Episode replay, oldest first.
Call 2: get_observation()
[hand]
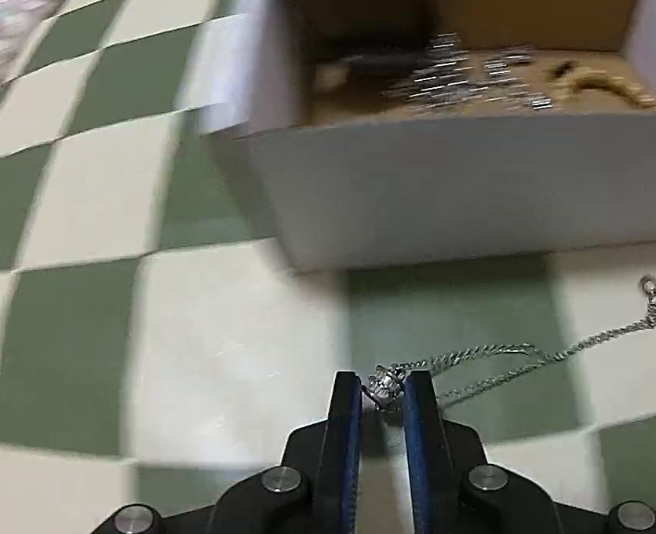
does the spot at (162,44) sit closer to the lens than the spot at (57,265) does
no

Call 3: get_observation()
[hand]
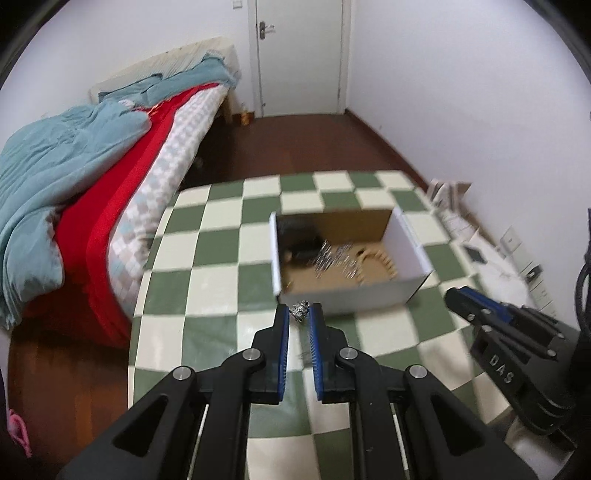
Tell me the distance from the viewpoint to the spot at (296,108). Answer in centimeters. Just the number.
194.7

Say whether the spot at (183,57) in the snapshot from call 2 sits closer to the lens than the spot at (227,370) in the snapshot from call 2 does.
no

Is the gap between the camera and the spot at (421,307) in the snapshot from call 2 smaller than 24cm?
yes

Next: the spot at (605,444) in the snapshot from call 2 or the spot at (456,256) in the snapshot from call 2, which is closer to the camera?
spot at (605,444) in the snapshot from call 2

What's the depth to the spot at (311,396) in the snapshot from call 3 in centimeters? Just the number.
21.1

